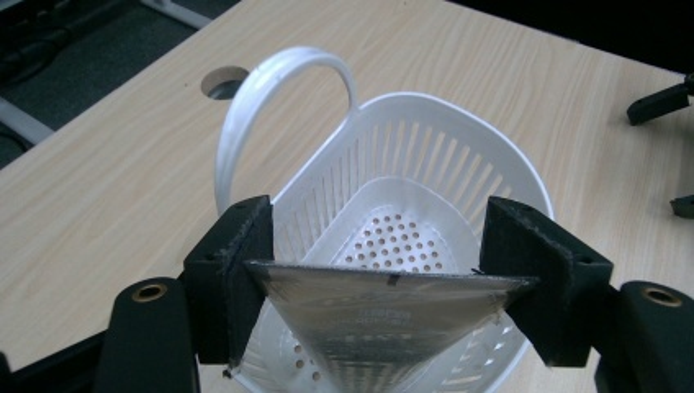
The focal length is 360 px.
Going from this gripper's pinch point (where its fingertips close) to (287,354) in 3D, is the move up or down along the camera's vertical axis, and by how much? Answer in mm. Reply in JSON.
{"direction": "down", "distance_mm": 86}

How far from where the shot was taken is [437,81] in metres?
0.35

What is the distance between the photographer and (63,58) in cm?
138.1

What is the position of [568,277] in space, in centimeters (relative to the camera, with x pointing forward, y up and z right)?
(6.6, -1.5, 4.2)

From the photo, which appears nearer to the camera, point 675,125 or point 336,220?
point 336,220

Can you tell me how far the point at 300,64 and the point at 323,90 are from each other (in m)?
0.23

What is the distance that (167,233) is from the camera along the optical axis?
0.848 ft

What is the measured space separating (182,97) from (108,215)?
0.13 metres

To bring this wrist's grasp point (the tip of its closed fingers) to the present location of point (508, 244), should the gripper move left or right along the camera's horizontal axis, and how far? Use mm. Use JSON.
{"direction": "right", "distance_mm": 31}

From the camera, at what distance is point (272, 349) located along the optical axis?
0.20m

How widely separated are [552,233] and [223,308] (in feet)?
0.23

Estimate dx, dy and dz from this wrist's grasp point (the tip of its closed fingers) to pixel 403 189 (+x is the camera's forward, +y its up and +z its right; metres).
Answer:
(0.138, 0.013, 0.030)

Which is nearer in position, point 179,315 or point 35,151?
point 179,315

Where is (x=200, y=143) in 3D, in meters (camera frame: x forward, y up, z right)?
(0.305, 0.046, -0.126)

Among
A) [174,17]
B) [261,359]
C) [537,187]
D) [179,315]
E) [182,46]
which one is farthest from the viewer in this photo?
[174,17]

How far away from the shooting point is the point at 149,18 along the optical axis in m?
1.52

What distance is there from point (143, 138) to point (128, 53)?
4.561 ft

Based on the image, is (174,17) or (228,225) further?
(174,17)

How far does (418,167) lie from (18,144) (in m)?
1.46

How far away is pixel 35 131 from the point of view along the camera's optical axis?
113.2cm

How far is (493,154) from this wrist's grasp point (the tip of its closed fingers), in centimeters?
10.2

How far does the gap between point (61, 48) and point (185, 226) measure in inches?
65.32

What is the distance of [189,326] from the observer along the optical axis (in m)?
0.06

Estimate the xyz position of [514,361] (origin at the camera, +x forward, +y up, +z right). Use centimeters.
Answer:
(12.1, -5.7, 5.8)

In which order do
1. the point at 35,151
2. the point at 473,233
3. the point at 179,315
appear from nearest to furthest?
the point at 179,315 → the point at 473,233 → the point at 35,151

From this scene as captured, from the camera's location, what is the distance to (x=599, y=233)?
263 millimetres

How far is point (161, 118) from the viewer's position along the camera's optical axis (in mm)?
320
